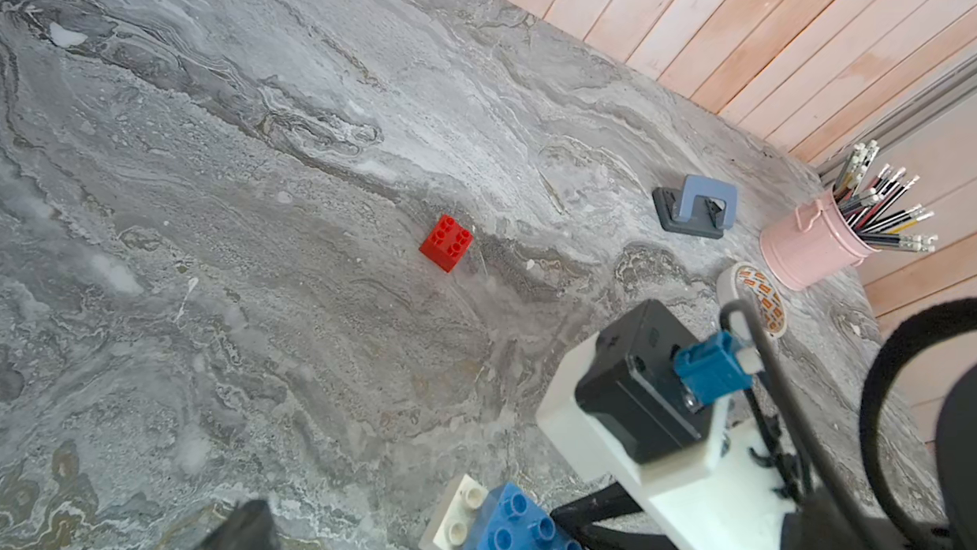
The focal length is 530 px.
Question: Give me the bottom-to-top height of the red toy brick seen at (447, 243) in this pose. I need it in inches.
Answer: 0.9 in.

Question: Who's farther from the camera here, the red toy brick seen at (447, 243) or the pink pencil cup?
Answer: The pink pencil cup.

